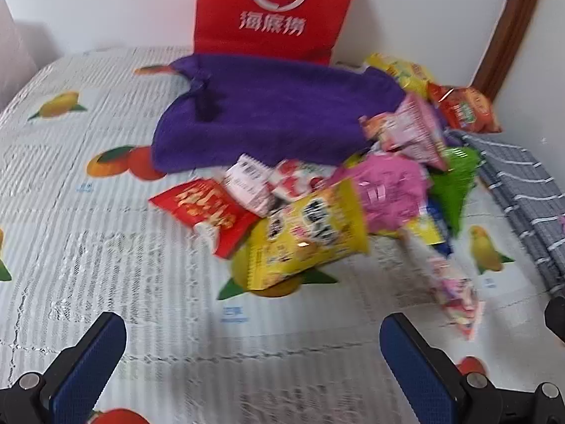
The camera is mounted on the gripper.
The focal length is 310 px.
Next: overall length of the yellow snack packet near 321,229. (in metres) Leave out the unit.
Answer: 0.085
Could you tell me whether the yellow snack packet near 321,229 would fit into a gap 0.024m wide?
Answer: no
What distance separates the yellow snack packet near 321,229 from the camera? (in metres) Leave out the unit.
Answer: 0.191
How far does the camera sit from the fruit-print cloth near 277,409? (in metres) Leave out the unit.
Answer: 0.156
